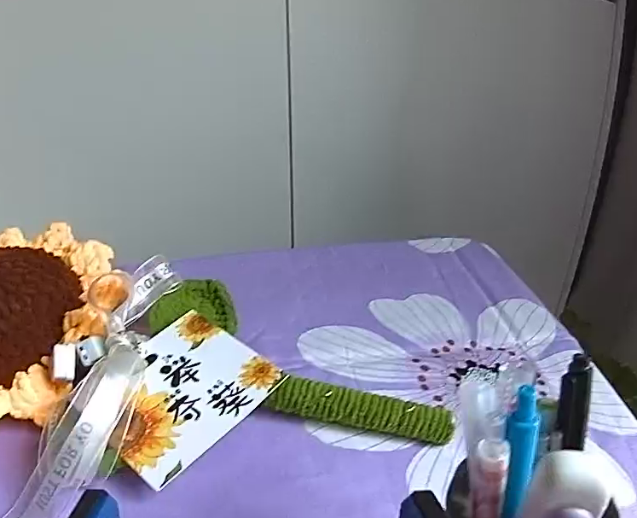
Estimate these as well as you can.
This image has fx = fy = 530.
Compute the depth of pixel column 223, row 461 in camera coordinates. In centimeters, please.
29.7 centimeters

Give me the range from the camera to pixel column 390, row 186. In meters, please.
0.763 meters

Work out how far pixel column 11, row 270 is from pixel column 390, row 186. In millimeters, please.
550 millimeters

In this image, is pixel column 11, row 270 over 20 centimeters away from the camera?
yes

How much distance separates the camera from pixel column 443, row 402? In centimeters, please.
35.0 centimeters

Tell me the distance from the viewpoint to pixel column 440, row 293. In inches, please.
18.5 inches

